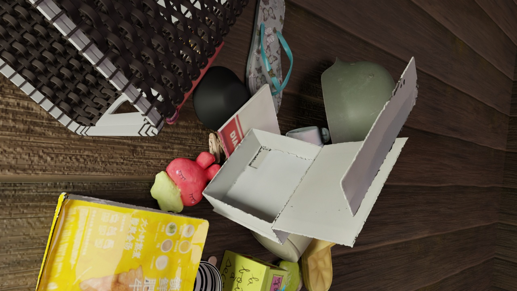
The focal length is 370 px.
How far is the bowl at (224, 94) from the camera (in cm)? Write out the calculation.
Edges: (196, 115), (237, 76)
True span ≈ 10.6 cm
Span in pixels = √((237 - 196)² + (115 - 76)²) = 57 px
Depth = focal length × true span / span in pixels = 370 × 10.6 / 57 = 68.8 cm
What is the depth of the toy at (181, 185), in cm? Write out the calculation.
Edges: (158, 205), (214, 156)
True span ≈ 13.0 cm
Span in pixels = √((214 - 158)² + (205 - 156)²) = 74 px
Depth = focal length × true span / span in pixels = 370 × 13.0 / 74 = 65.0 cm
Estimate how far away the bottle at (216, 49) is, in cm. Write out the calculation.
Edges: (180, 5), (211, 65)
True span ≈ 11.5 cm
Span in pixels = √((211 - 180)² + (65 - 5)²) = 68 px
Depth = focal length × true span / span in pixels = 370 × 11.5 / 68 = 62.6 cm
